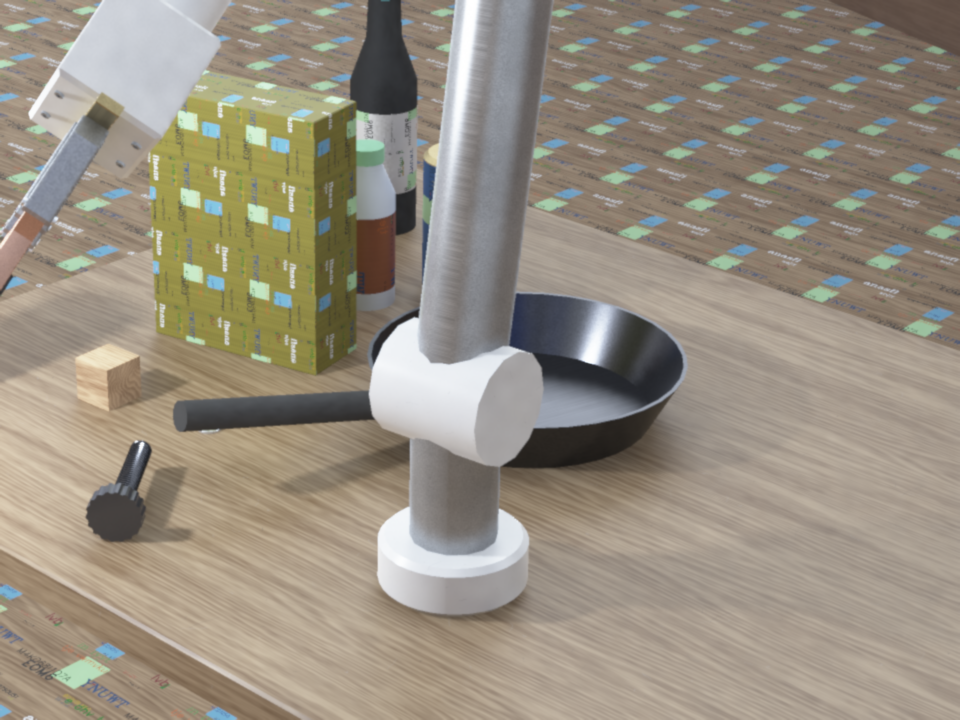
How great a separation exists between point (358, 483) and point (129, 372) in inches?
8.58

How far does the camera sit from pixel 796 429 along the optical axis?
1622mm

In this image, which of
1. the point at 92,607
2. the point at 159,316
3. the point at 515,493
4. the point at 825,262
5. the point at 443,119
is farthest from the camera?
the point at 825,262

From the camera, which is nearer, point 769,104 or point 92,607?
point 92,607

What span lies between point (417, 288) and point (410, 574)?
521 millimetres

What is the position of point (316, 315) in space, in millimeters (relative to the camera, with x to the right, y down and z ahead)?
(-126, -34, 1664)

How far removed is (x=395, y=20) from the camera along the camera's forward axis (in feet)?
6.186

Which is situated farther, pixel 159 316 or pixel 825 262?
pixel 825 262

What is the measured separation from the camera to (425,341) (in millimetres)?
1329

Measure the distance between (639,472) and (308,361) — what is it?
0.953 ft

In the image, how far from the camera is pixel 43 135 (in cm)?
473.4

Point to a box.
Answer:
[257, 223]

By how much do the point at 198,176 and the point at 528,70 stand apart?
1.535 ft

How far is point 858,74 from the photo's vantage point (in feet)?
17.302

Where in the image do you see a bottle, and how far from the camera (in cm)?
[374, 229], 177.2 cm

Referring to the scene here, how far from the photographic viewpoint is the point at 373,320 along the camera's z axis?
5.853ft

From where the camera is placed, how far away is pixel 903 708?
129.1 cm

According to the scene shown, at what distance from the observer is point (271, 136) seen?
1621 millimetres

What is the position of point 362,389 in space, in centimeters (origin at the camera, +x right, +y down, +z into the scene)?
(-9.0, 2.3, 166.6)
